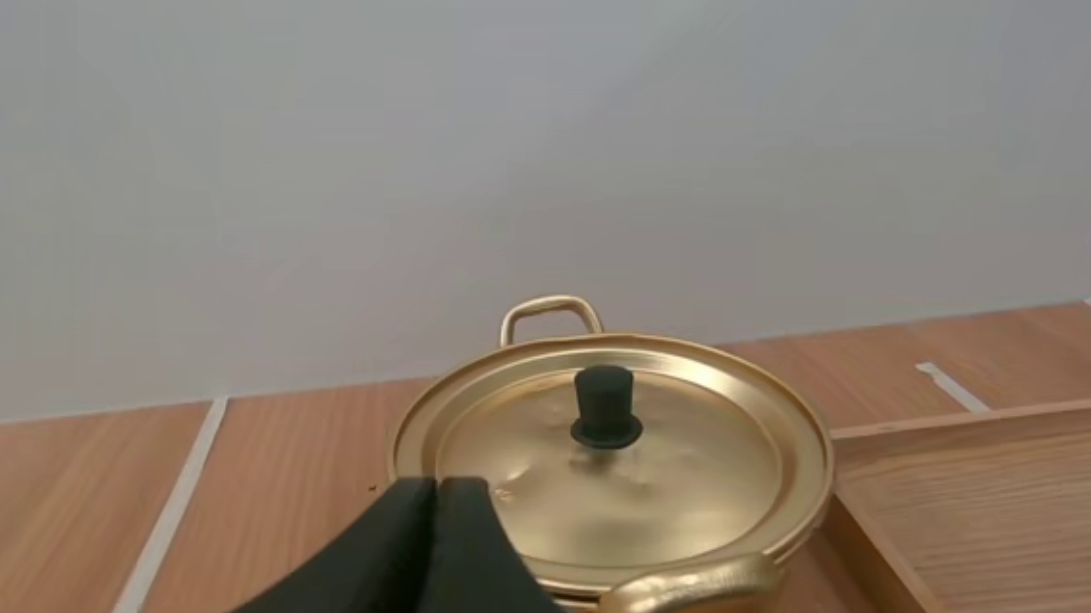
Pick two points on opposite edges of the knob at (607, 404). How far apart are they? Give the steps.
True size ≈ 3.2 cm
Opposite edges: (607, 365), (607, 450)
Size in pixels = 450 - 365 = 85 px
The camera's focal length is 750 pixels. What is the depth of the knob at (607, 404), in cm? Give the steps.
Depth = focal length * true size / size in pixels = 750 * 3.2 / 85 = 28.2 cm
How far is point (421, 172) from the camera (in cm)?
44.2
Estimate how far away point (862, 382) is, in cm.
45.7
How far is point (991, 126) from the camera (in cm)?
46.8
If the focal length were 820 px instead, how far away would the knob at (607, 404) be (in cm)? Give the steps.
Depth = focal length * true size / size in pixels = 820 * 3.2 / 85 = 30.9 cm
